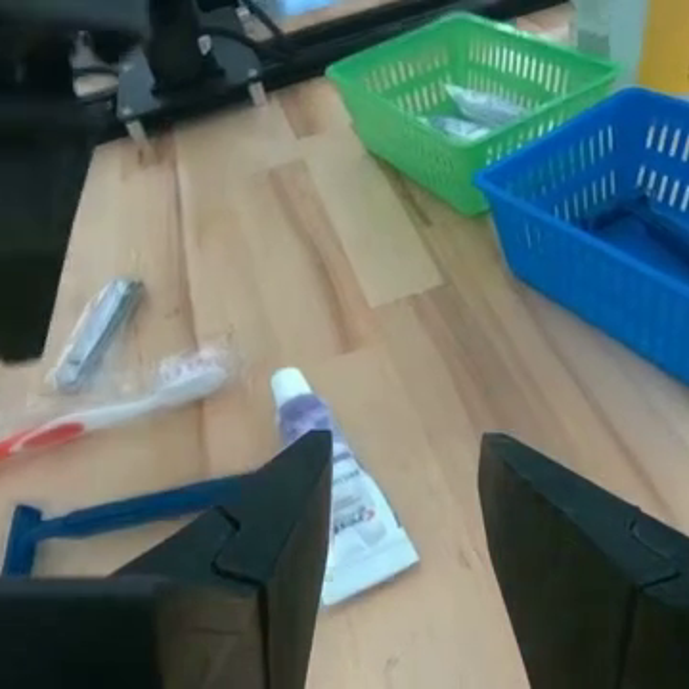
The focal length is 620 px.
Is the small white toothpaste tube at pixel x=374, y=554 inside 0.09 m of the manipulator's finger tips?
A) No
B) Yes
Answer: A
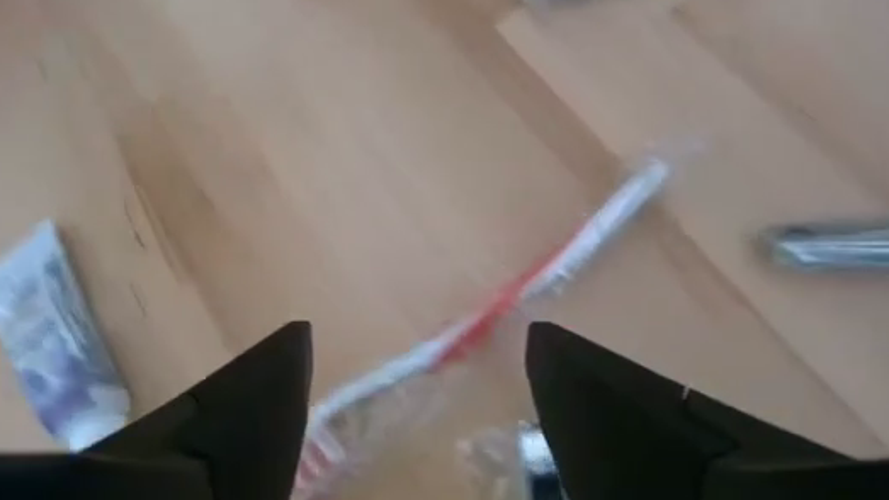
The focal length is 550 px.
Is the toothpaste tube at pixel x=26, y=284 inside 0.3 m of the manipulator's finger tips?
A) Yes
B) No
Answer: A
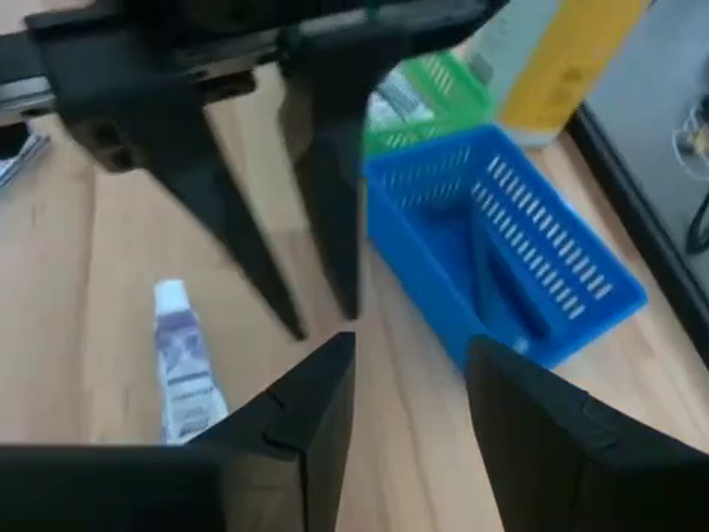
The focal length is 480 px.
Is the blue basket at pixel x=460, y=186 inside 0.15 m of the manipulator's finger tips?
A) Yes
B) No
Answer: B
